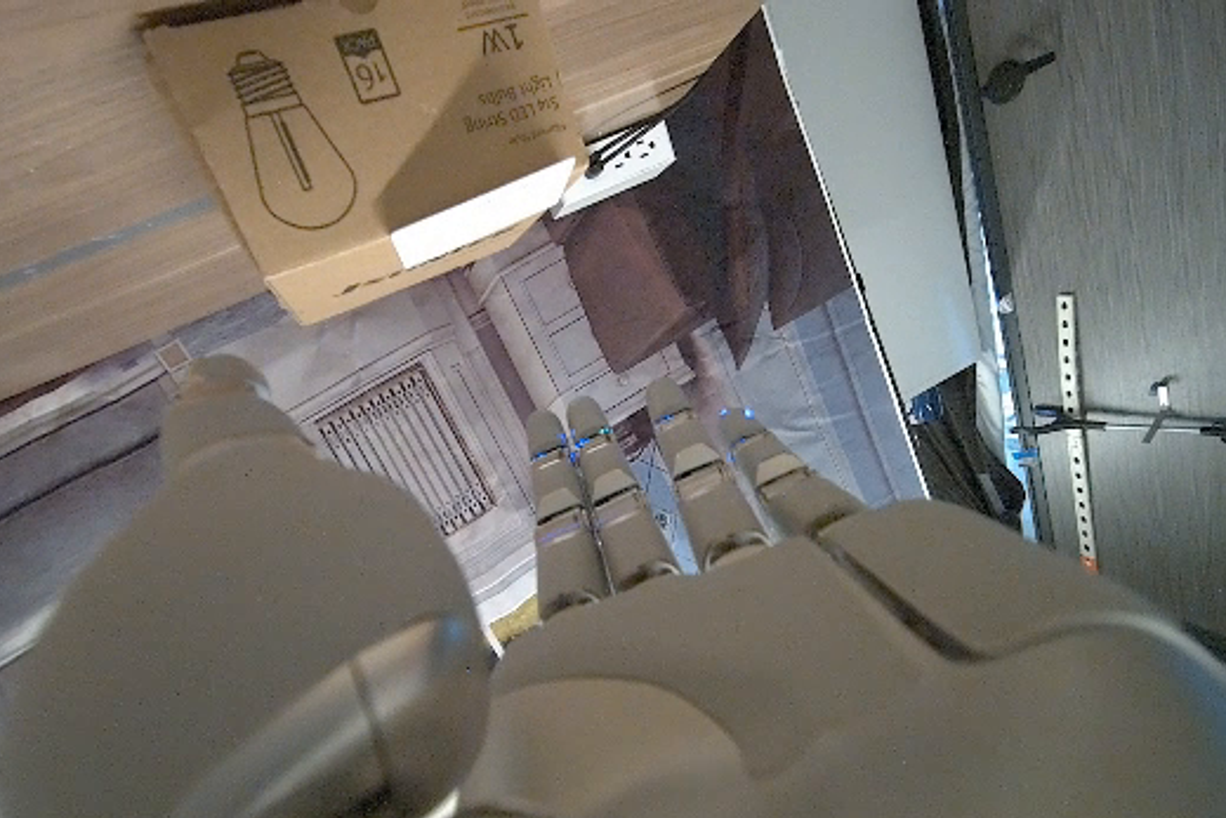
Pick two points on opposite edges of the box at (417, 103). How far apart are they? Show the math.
Physical size: about 15.0 cm
Edge pixels: (216, 177), (553, 54)
Size in the image = sqrt((553 - 216)^2 + (177 - 54)^2) = 359 px
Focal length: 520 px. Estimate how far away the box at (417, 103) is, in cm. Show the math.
Depth = focal length * physical size / size in the image = 520 * 15.0 / 359 = 21.7 cm
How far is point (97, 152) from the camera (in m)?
0.24
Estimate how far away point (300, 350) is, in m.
0.60
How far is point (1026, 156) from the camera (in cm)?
131.9
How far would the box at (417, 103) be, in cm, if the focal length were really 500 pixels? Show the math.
Depth = focal length * physical size / size in the image = 500 * 15.0 / 359 = 20.9 cm
